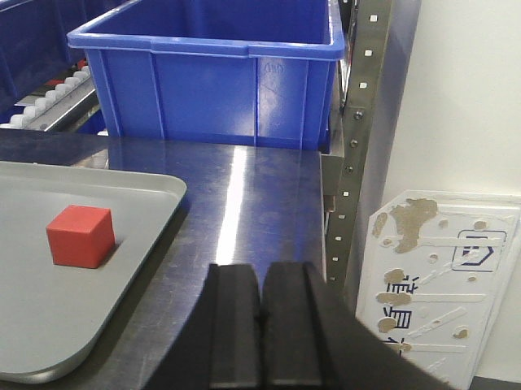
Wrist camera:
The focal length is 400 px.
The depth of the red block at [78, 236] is 289 mm.
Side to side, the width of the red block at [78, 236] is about 51 mm.
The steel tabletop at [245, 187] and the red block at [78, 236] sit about 182 mm from each other.
